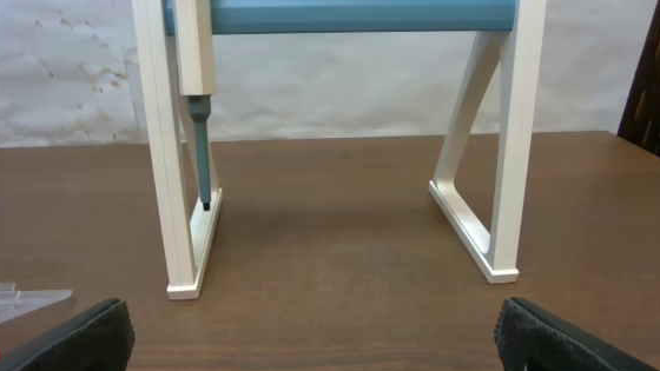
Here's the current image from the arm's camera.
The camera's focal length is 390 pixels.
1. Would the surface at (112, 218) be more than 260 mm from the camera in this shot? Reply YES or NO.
YES
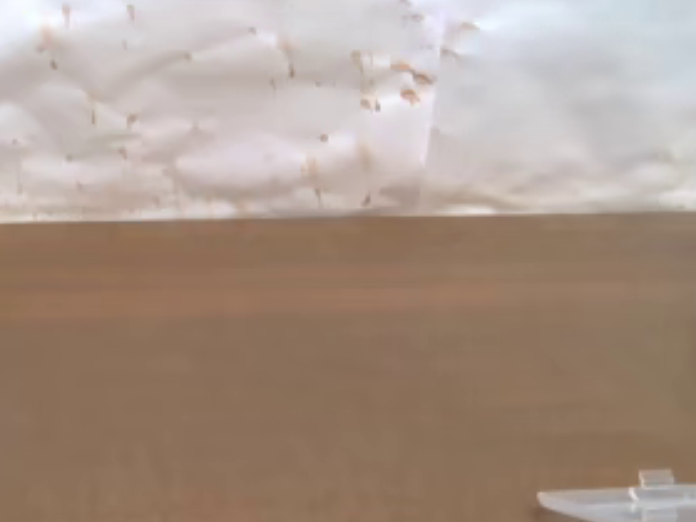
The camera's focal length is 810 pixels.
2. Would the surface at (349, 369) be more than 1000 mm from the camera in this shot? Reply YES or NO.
NO
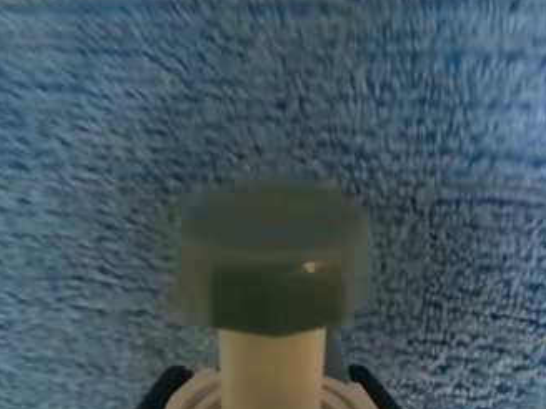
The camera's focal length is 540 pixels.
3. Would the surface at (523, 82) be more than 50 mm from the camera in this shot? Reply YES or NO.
YES
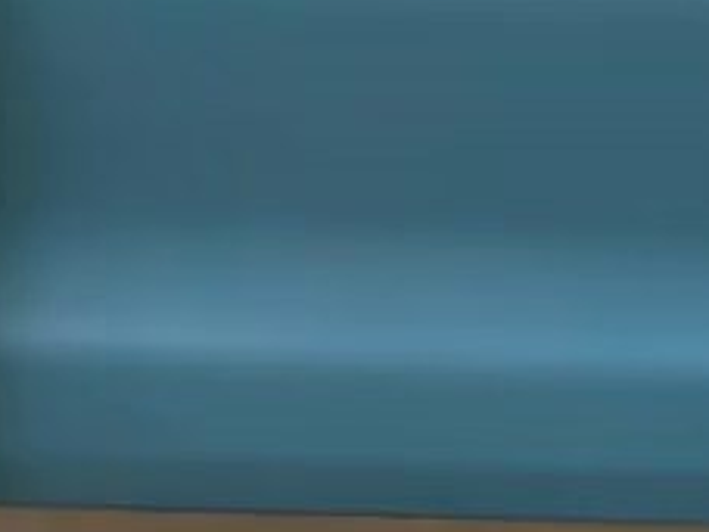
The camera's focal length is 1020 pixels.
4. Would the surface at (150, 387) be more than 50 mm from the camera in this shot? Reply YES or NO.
YES
